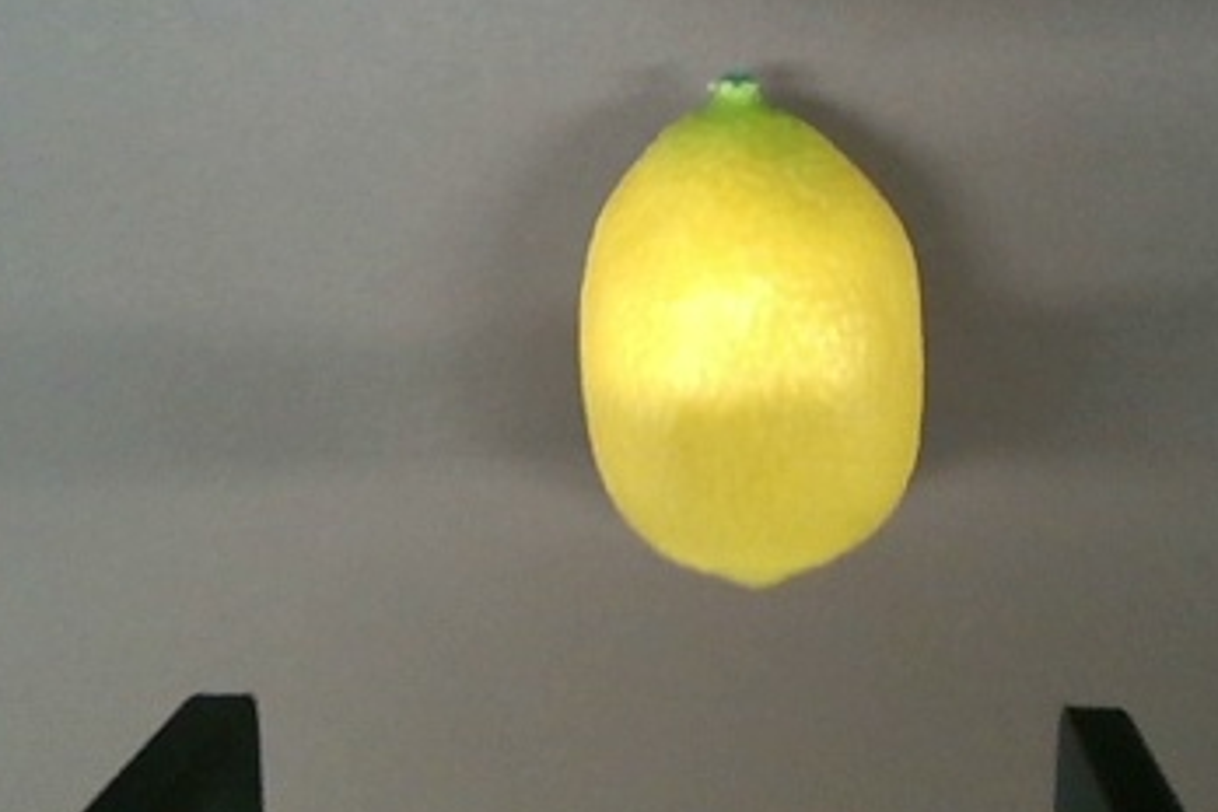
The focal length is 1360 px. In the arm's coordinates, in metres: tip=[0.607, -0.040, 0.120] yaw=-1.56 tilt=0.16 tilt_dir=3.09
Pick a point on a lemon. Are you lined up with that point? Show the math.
Lemon: pixel (754, 288)
Going straight down, the gripper lands at: (688, 527)
Offset right in the image ≈ 0.011 m
Offset up in the image ≈ 0.043 m
Image right, in the arm's axes = (cos(yaw), sin(yaw)) = (cos(-1.56), sin(-1.56)) = (0.011, -1.000)
Image up, in the arm's axes = (-sin(yaw), cos(yaw)) = (1.000, 0.011)
Move = offset right × image right + offset up × image up = 0.011 × (0.011, -1.000) + 0.043 × (1.000, 0.011) = (0.043, -0.011) m
Target = tip + move = (0.607, -0.040) + (0.043, -0.011) = (0.650, -0.051) m
Distance to move = √(0.043² + (-0.011)²) = 0.044 m
Lined up (within 0.02 m)? 0.044 ≥ 0.02, so no
